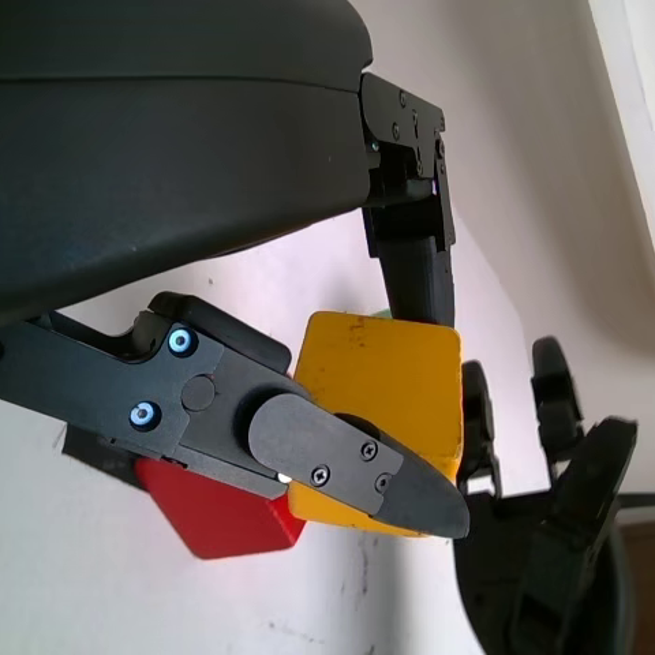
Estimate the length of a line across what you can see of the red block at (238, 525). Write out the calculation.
Real span ≈ 5.4 cm
Opposite edges: (156, 502), (294, 541)
Apparent span = √((294 - 156)² + (541 - 502)²) = 143 px
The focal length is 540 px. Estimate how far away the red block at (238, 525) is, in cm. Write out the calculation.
Distance from the camera = focal length × real span / apparent span = 540 × 5.4 / 143 = 20.4 cm
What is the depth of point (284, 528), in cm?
18.5
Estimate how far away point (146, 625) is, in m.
0.18
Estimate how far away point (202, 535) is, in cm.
20.0
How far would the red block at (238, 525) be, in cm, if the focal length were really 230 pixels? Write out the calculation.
Distance from the camera = focal length × real span / apparent span = 230 × 5.4 / 143 = 8.7 cm
